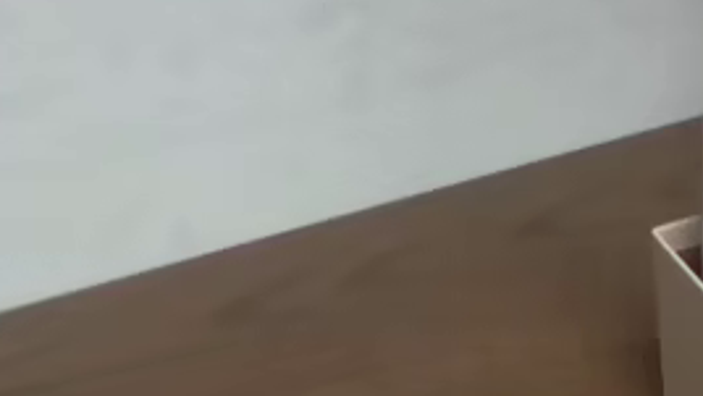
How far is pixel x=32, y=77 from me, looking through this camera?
565 mm
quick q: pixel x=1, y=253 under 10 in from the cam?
No
